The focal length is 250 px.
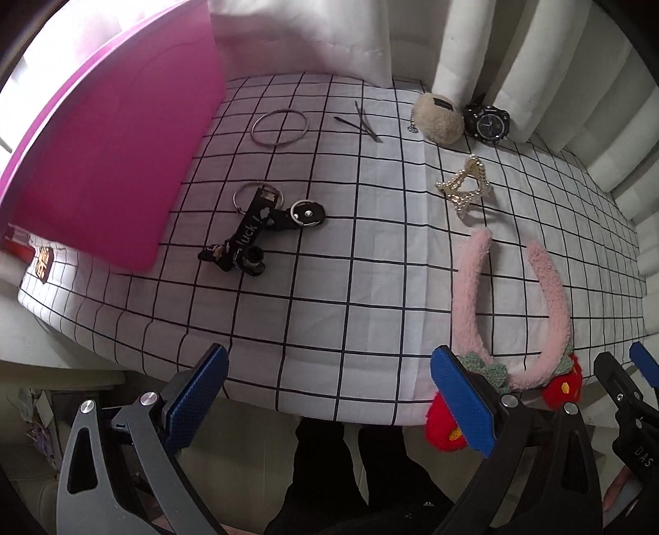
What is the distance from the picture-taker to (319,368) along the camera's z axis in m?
0.191

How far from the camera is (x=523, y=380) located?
6.11 inches

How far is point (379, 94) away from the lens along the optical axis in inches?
11.10

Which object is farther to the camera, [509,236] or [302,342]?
[509,236]

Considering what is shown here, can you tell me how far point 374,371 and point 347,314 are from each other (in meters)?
0.052

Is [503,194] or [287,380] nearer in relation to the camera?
[287,380]

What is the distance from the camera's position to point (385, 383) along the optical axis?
0.186 metres

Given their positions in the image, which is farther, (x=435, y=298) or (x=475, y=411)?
(x=435, y=298)

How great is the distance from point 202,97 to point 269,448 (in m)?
1.057

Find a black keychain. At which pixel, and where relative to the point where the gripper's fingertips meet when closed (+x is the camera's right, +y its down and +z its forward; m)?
(258, 231), offset (-0.060, -0.072, 0.073)

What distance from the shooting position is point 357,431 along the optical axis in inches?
31.13

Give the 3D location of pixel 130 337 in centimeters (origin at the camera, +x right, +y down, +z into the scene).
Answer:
(-20.4, 6.3, 19.2)

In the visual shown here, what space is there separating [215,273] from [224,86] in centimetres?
29.4

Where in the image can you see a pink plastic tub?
[111,152]

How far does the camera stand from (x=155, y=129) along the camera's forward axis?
16.7cm

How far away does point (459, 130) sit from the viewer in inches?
9.15

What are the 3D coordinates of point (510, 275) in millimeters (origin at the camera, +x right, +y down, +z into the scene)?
(184, 1, 211)

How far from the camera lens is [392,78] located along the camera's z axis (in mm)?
297

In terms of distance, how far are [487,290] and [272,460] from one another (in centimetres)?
98.1

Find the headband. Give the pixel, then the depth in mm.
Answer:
(469, 295), 182 mm
